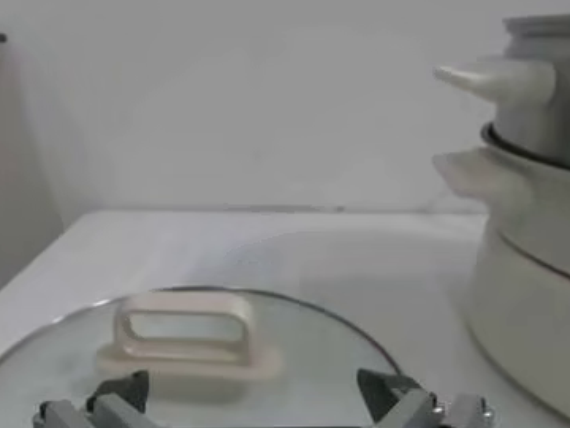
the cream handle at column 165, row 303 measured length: 88mm.
